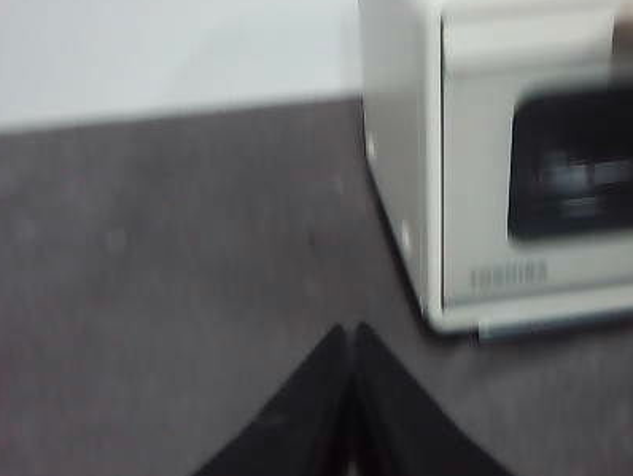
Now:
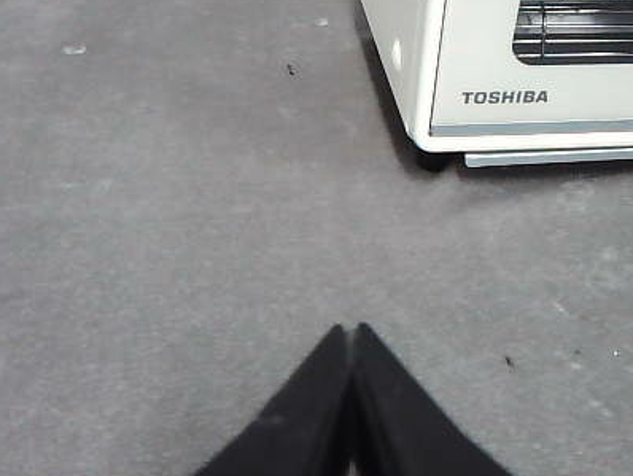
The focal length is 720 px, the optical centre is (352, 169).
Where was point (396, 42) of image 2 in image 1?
[405, 227]
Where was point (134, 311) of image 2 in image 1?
out of view
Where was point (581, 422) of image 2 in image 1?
out of view
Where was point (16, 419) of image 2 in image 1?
out of view
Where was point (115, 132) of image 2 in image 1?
[158, 326]
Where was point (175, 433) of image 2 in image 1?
out of view
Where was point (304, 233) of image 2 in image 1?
hidden
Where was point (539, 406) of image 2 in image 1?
out of view
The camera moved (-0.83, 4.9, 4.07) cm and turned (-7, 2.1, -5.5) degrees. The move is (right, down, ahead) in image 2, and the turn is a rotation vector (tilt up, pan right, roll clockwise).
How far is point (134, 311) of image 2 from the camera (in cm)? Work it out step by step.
In image 1: out of view, so can't triangulate
Estimated depth ≈ 28.8 cm
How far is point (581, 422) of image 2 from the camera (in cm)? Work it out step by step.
In image 1: out of view, so can't triangulate
Estimated depth ≈ 25.5 cm
